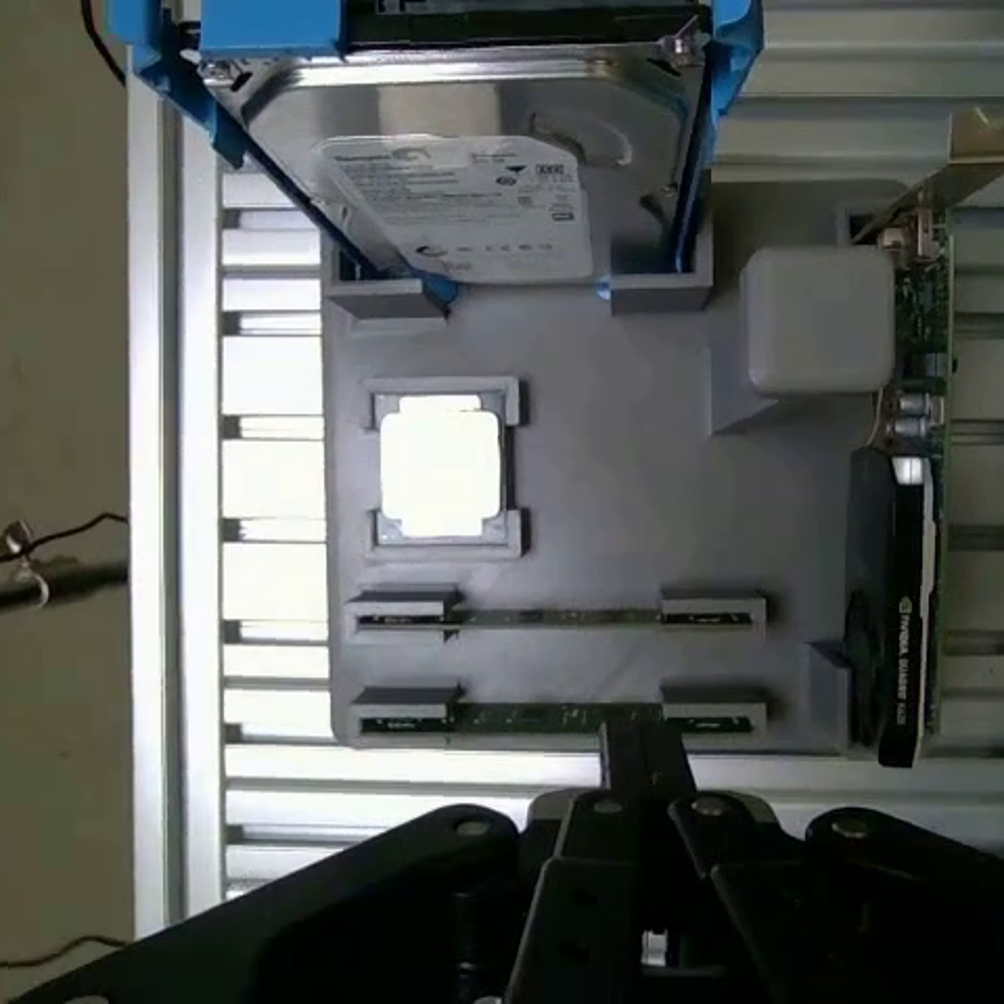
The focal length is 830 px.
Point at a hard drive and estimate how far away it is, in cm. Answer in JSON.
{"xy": [463, 199], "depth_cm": 21.4}
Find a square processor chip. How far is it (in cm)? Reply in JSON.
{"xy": [442, 467], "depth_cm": 29.0}
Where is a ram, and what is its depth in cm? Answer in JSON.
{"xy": [526, 718], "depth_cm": 29.4}
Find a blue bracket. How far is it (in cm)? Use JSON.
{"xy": [714, 126], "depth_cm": 17.2}
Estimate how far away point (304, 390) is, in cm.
31.4
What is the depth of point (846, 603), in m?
0.276
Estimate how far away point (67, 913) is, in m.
1.236
